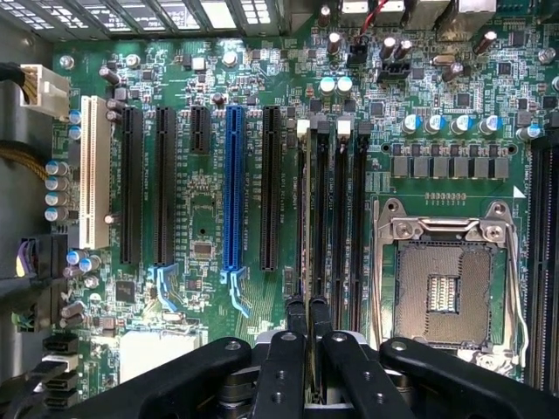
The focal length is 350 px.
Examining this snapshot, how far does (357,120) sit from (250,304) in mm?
121

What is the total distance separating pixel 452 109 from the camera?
18.6 cm

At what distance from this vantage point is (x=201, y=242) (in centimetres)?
20.1

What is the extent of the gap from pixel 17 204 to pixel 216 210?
4.41 inches

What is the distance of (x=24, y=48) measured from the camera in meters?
0.196

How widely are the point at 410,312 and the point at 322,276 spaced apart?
5.2 cm

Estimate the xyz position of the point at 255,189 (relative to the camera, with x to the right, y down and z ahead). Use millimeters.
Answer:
(-13, -14, 197)

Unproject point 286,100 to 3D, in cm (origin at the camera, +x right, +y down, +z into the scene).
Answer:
(0.4, -6.4, 19.5)

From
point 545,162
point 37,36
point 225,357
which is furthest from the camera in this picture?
point 37,36

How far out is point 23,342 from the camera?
0.201 m

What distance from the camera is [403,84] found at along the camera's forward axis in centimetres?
18.9

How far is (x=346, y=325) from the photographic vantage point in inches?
7.52

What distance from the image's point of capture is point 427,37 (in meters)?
0.187

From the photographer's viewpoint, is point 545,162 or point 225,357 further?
point 545,162

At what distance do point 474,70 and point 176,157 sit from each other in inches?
6.82

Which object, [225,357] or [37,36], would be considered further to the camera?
[37,36]

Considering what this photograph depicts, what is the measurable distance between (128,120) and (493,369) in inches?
9.59

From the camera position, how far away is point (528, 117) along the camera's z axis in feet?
0.598

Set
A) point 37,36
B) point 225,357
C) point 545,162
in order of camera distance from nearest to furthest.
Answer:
point 225,357 → point 545,162 → point 37,36

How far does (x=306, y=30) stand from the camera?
194 mm

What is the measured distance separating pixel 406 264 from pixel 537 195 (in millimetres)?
77

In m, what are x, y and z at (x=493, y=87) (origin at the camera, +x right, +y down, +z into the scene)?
(0.117, -0.068, 0.184)
